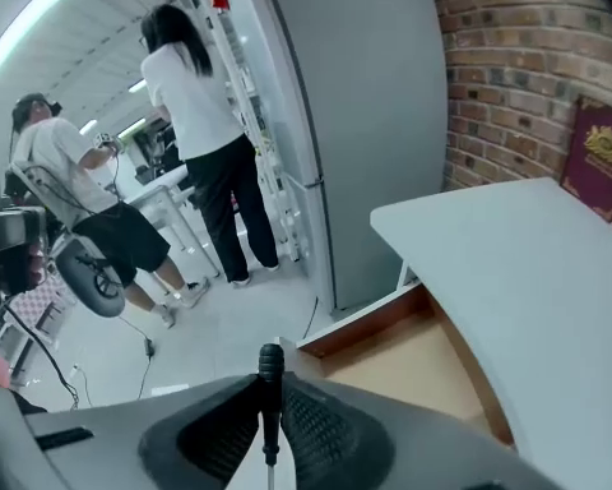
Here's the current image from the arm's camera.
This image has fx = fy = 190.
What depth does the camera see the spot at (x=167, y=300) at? 48.2 in
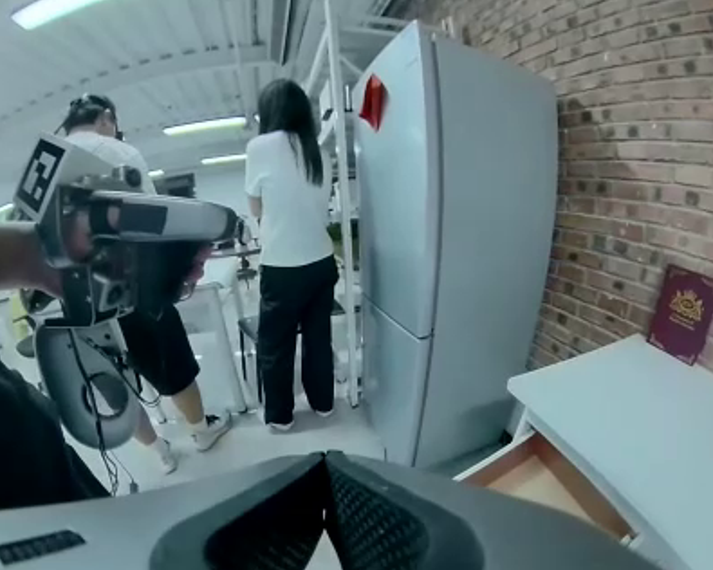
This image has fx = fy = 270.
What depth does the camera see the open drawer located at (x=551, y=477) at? 17.8 in
